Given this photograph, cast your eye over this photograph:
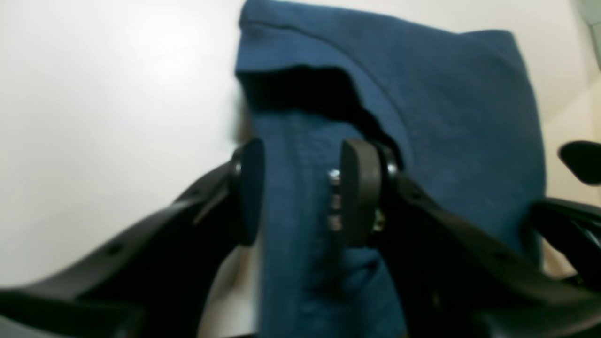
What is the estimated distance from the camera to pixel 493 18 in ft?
0.91

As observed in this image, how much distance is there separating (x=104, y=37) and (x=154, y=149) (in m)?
0.06

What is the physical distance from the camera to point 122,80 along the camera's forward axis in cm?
12.4

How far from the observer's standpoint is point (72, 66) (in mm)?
116

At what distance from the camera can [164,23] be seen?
136mm

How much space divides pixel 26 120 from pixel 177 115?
5.9cm

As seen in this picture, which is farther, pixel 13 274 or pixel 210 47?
pixel 210 47

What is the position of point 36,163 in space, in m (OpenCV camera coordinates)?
(-0.114, -0.004, 0.106)

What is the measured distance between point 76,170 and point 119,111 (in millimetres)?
33

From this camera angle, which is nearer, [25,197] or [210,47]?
[25,197]

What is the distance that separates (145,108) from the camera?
126 millimetres

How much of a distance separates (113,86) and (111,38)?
0.082 ft

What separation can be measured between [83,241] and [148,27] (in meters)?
0.11

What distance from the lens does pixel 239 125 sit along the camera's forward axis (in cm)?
14.3

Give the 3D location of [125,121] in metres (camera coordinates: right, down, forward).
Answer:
(-0.087, -0.024, 0.122)

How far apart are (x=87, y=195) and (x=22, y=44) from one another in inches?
2.87

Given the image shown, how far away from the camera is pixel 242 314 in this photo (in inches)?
5.18

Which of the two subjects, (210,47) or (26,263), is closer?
(26,263)

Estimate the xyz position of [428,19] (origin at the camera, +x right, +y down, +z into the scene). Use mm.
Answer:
(111, -138, 229)

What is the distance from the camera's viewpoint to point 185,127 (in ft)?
0.43

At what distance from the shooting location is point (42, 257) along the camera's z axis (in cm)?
10.3
